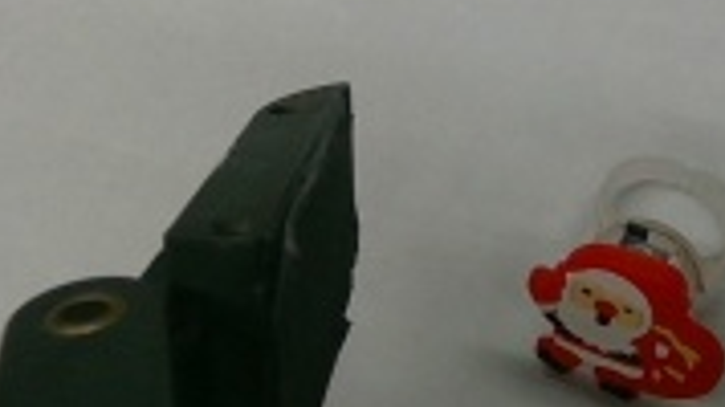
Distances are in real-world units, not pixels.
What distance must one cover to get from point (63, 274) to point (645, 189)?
0.087m

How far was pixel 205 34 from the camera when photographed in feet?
0.513

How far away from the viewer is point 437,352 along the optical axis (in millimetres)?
124

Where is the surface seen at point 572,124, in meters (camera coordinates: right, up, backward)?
(0.033, 0.012, -0.134)

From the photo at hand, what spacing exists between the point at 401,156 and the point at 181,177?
3.5 cm

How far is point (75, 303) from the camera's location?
7.3cm

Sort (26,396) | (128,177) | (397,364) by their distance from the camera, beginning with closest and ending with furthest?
(26,396)
(397,364)
(128,177)

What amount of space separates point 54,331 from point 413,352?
0.063m

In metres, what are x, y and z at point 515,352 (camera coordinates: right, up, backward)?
(0.021, -0.020, -0.121)

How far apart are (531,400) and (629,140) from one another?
0.136 feet

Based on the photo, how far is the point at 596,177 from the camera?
0.129 meters

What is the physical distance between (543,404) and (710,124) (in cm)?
4.9

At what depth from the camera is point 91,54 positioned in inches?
6.29

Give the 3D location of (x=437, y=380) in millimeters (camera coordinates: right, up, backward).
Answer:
(11, -23, -122)

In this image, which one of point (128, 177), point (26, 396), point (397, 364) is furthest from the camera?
point (128, 177)

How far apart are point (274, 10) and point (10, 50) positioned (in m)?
0.047

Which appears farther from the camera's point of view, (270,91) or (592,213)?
(270,91)

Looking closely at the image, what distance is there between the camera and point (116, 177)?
147 millimetres

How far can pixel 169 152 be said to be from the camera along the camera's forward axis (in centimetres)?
14.7

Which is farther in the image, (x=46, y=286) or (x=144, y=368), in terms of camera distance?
(x=46, y=286)

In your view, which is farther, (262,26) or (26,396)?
(262,26)

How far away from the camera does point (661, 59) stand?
0.135 metres

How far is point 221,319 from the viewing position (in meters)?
0.074
